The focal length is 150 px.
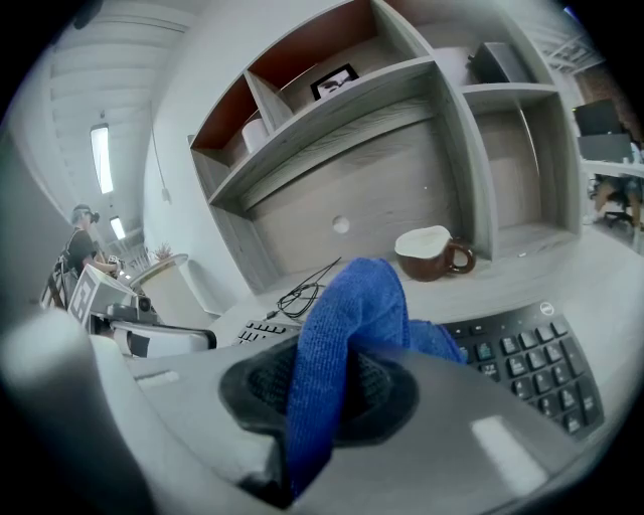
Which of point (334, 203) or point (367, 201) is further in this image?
point (334, 203)

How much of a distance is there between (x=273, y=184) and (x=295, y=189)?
71 mm

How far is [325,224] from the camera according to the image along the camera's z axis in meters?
0.429

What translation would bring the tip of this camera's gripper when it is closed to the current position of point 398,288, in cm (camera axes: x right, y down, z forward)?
(6.3, -3.0, -0.3)

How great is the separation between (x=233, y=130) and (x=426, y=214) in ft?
2.069

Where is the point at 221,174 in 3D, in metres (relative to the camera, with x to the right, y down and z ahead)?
(-0.355, -0.291, 0.438)

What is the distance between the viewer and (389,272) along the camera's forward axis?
0.104 meters

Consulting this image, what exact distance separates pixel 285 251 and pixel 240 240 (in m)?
0.157

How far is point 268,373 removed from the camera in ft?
0.203

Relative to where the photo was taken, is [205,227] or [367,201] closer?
[367,201]

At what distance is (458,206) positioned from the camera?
26.9 cm

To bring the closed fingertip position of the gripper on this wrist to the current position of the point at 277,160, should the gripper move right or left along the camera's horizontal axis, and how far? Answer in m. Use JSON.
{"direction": "left", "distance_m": 0.110}

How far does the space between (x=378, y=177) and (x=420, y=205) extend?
11.7 cm

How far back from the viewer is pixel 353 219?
0.391 metres

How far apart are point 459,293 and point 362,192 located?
295 millimetres

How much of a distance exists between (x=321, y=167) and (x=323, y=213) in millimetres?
125

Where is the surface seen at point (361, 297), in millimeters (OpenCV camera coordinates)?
(24, 25, 90)

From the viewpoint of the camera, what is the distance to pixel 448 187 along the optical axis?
26.4cm

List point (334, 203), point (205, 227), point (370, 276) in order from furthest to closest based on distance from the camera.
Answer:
point (205, 227) → point (334, 203) → point (370, 276)

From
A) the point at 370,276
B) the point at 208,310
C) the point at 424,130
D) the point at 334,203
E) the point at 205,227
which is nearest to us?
the point at 370,276

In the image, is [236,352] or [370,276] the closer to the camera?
[236,352]

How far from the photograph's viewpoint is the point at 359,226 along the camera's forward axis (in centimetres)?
39.3

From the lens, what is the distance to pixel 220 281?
987 millimetres

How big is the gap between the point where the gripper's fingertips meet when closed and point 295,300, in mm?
246

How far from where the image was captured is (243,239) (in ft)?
1.580

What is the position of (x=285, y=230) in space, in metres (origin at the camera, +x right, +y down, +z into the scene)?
(-0.124, -0.086, 0.491)

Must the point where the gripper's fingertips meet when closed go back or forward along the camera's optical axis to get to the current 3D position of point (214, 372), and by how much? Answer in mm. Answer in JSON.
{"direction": "back", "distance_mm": 67}
